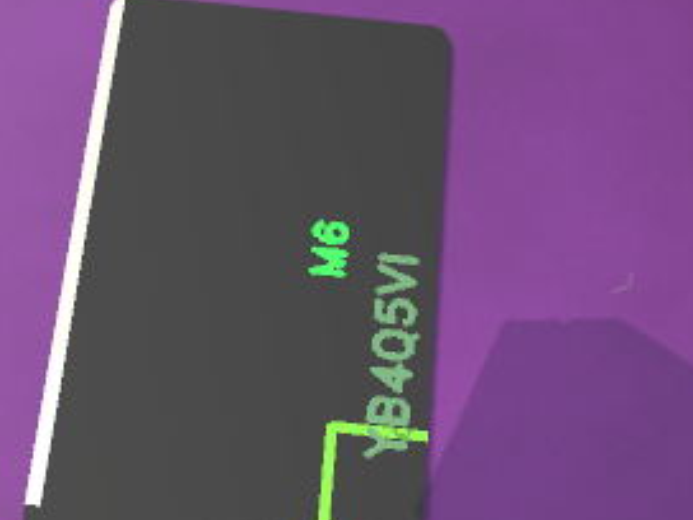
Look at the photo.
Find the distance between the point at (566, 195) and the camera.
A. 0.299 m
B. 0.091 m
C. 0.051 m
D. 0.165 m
D
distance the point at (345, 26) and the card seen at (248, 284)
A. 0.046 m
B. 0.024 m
A
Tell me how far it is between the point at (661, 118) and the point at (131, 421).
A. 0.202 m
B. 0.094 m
B
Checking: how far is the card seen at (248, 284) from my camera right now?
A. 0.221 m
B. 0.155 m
B
